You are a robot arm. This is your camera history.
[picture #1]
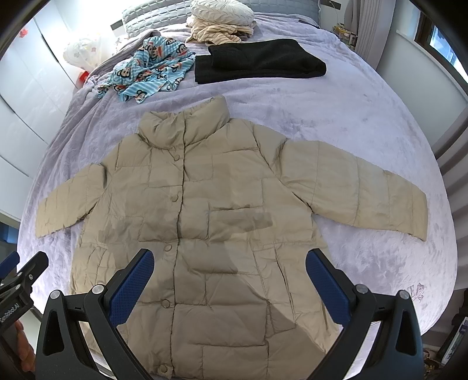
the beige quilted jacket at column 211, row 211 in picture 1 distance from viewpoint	0.332m
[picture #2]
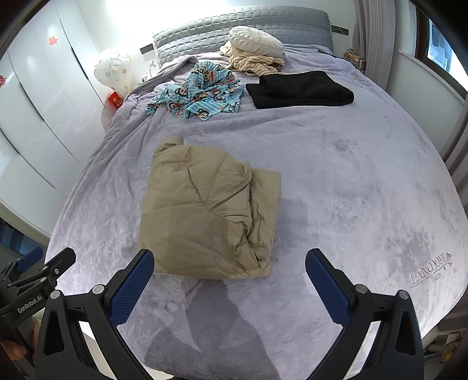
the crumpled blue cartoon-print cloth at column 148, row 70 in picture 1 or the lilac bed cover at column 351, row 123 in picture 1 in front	The lilac bed cover
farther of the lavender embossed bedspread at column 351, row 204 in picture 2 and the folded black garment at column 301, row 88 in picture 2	The folded black garment
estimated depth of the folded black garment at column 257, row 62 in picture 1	0.499m
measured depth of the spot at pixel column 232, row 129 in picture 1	0.377m
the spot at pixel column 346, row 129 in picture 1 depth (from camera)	0.394m
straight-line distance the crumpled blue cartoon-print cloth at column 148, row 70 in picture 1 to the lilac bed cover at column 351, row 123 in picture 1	0.779m
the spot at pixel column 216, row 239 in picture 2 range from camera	0.306m
